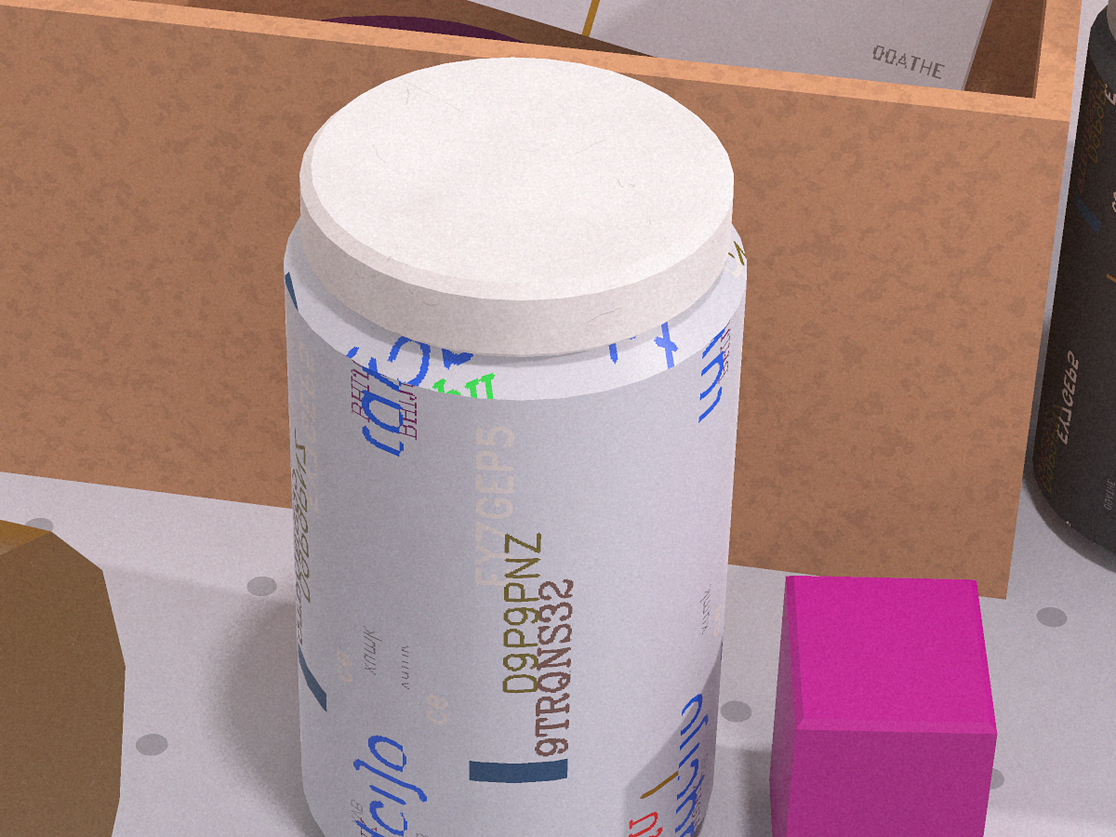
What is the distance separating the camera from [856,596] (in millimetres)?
628

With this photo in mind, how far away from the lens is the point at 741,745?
0.676 meters

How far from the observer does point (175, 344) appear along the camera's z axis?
712 millimetres

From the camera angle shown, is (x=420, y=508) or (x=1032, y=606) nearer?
(x=420, y=508)

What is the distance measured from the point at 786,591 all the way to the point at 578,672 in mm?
55

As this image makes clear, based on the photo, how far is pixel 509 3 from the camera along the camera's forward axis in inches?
31.40

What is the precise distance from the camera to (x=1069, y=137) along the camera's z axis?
860mm

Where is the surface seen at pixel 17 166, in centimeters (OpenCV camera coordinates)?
(-11.1, -5.2, 69.1)

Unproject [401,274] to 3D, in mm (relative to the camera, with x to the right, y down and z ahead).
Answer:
(-26, -24, 552)

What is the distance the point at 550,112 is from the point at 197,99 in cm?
11.0

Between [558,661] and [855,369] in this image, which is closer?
[558,661]

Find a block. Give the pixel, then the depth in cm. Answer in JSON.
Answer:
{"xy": [882, 710], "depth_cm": 60.3}

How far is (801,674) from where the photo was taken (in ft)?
2.002

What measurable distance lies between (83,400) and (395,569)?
161 mm

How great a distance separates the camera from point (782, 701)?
0.635 m

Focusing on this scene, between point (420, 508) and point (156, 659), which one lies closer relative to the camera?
point (420, 508)

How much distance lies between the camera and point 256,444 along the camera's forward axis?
0.724 m

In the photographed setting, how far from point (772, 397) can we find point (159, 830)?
15.4 cm
